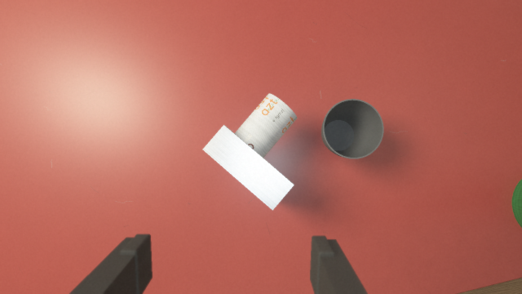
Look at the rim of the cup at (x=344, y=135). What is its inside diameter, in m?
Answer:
0.063 metres
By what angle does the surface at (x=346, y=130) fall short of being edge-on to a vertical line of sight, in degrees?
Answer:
90°
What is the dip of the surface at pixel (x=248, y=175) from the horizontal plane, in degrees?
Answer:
0°
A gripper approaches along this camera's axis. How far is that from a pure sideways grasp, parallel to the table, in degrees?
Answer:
86°
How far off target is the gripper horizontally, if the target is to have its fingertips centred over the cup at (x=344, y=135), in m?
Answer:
0.133 metres
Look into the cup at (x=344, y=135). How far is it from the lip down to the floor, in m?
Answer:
0.064 metres
